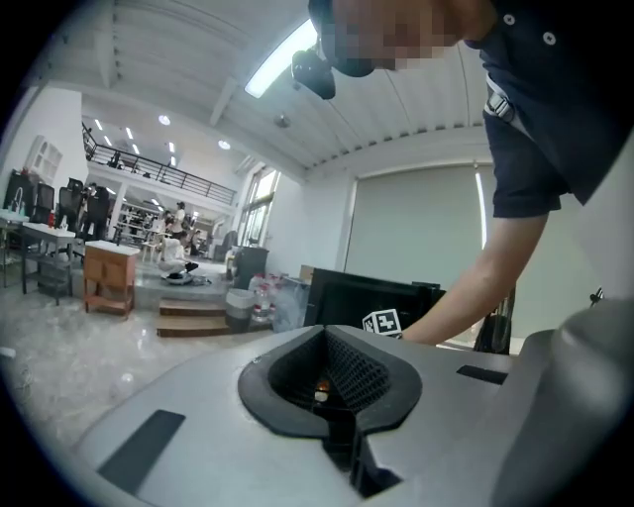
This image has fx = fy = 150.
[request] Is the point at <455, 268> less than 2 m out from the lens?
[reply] Yes.
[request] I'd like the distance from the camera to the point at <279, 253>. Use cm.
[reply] 280.1 cm.
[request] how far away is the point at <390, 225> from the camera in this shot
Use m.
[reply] 1.764 m.
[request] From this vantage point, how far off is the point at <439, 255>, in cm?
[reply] 139.3 cm.
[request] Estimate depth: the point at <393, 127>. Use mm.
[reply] 1516 mm.
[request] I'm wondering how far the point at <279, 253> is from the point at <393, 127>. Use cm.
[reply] 273.0 cm.
